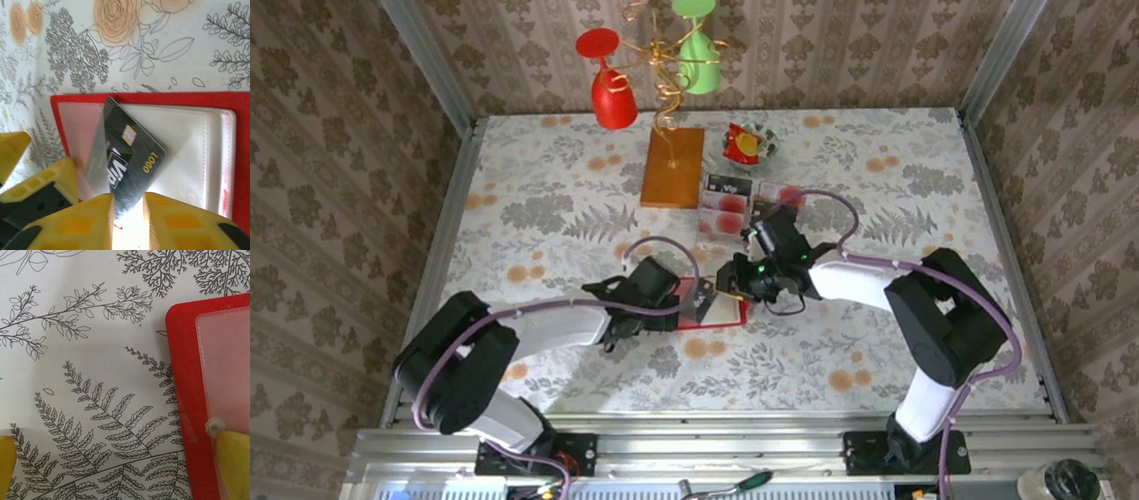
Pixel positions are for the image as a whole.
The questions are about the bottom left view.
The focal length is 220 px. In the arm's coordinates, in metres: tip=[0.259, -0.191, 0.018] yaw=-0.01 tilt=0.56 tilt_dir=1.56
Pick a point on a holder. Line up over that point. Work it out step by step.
Holder: at (183, 398)
Where the gripper would land: (115, 441)
Gap right in the image: about 0.029 m
Gap up in the image: about 0.019 m
Image right, in the arm's axes = (cos(yaw), sin(yaw)) = (cos(-0.01), sin(-0.01)) = (1.000, -0.010)
Image up, in the arm's axes = (-sin(yaw), cos(yaw)) = (0.010, 1.000)
Move = gap right * image right + gap up * image up = 0.029 * (1.000, -0.010) + 0.019 * (0.010, 1.000) = (0.029, 0.019) m
New position = tip + move = (0.259, -0.191) + (0.029, 0.019) = (0.288, -0.172) m
Length of the move = sqrt(0.029^2 + 0.019^2) = 0.035 m
Lined up to begin with (within 0.02 m)? 0.035 >= 0.02, so no
